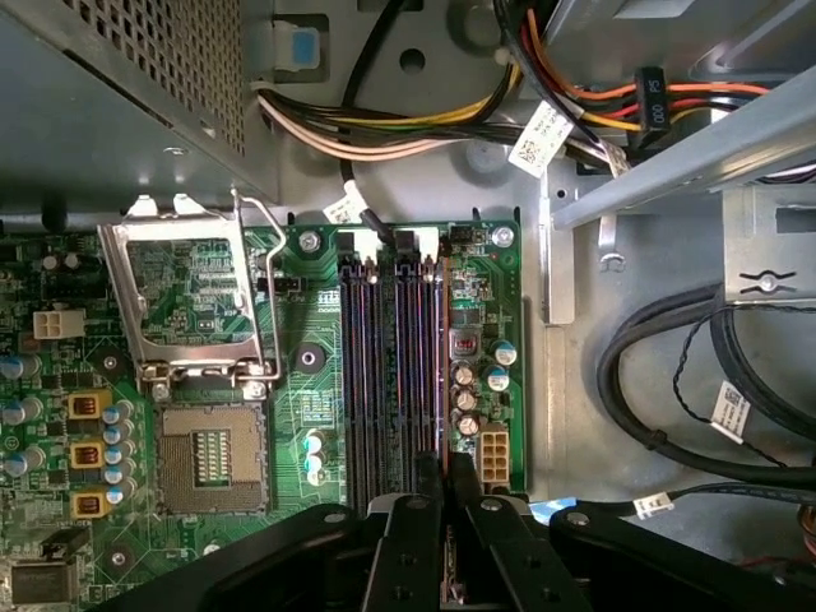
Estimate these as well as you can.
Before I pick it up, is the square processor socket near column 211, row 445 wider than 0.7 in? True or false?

true

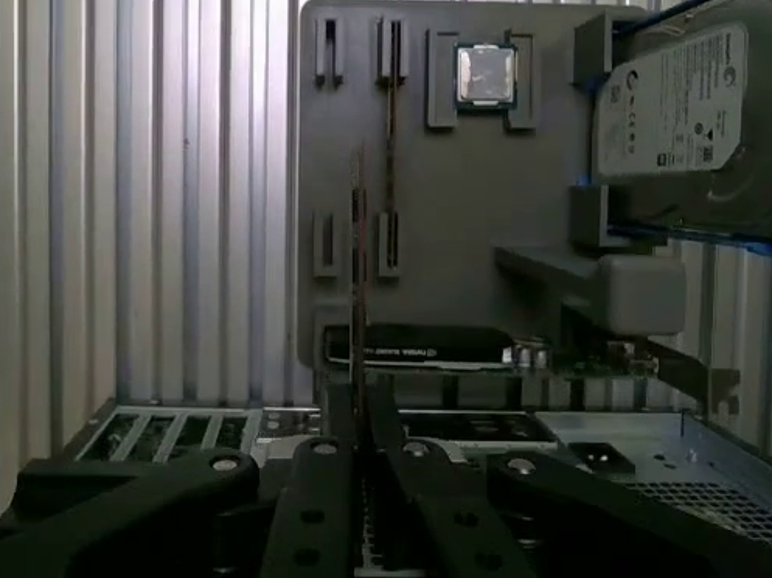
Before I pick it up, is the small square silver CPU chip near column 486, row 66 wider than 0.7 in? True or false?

true

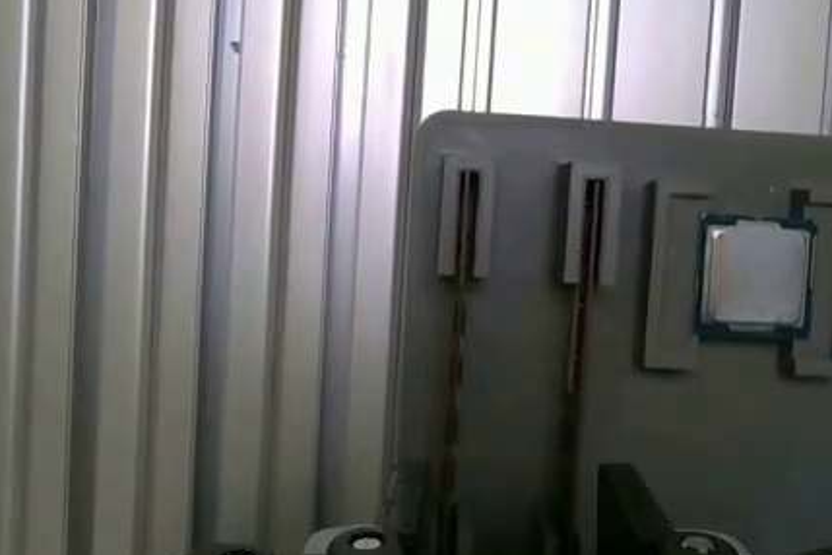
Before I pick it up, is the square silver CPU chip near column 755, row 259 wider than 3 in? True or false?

false

